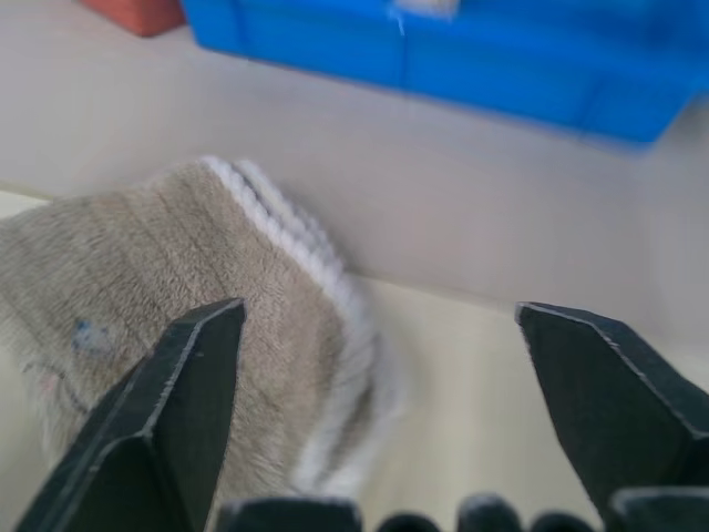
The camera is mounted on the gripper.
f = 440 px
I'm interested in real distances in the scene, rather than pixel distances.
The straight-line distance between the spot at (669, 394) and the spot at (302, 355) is 12 cm.
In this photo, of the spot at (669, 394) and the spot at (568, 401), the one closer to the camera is the spot at (669, 394).
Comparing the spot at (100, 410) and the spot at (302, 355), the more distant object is the spot at (302, 355).
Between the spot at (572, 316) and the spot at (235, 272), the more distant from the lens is the spot at (235, 272).
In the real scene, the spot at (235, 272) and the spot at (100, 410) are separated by 12 cm, point to point.
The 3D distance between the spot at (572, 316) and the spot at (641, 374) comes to 2 cm.
